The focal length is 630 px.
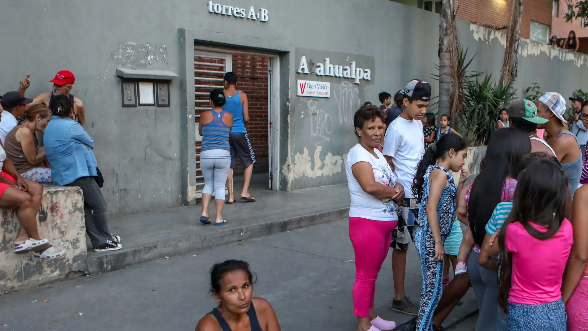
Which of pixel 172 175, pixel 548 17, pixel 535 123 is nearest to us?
pixel 535 123

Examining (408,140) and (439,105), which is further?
(439,105)

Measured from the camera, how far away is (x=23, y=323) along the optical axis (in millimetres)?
4812

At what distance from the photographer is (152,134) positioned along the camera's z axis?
850cm

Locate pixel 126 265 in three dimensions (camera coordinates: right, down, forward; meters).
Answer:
(-1.66, 1.00, 6.35)

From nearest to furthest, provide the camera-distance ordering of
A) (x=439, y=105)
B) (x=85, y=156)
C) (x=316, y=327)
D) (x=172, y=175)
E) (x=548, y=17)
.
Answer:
(x=316, y=327) → (x=85, y=156) → (x=172, y=175) → (x=439, y=105) → (x=548, y=17)

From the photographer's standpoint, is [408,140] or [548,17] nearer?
[408,140]

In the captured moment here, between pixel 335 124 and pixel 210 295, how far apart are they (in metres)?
6.39

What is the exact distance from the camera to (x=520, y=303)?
2.91 m

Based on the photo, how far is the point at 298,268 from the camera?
642cm

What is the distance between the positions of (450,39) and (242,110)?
5.25 metres

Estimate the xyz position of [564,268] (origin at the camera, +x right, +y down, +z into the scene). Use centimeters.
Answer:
(128, 49, 289)

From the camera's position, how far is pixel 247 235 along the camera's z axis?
7527mm

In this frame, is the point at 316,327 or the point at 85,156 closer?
the point at 316,327

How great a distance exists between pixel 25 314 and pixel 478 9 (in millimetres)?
18902

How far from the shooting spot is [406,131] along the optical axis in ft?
17.0

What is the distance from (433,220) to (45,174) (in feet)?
13.5

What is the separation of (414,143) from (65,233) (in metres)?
3.25

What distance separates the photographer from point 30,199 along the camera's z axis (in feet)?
18.1

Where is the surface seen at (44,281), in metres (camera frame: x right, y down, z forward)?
(-2.22, 1.04, 5.74)

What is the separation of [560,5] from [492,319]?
27112mm

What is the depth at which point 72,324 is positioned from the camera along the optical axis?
479 centimetres

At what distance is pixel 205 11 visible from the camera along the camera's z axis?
898 centimetres
